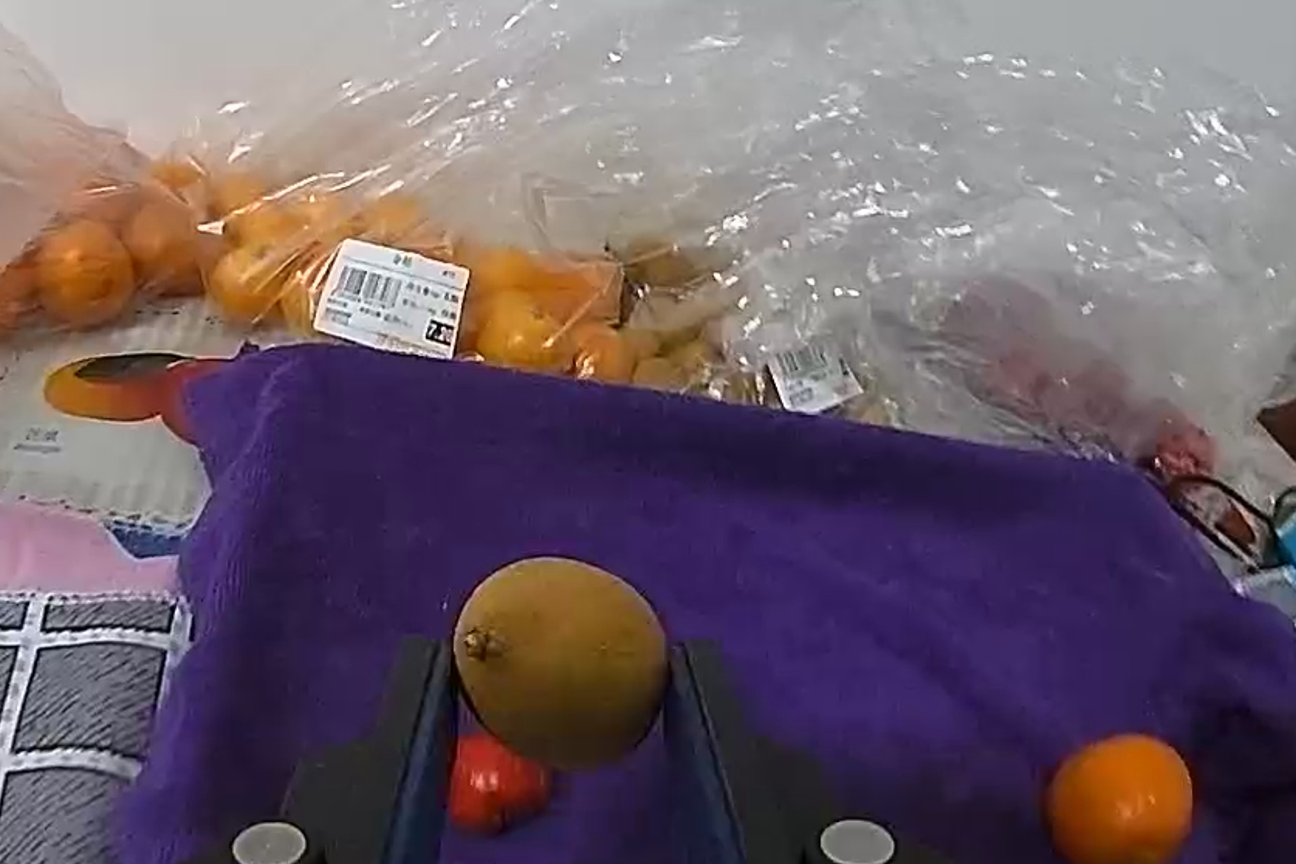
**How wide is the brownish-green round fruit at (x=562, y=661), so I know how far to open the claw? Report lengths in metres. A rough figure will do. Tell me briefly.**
Something like 0.03 m.

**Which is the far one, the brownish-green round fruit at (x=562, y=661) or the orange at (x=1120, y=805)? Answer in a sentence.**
The orange is farther.

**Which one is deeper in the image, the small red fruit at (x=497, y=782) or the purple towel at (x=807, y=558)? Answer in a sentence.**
It's the purple towel.

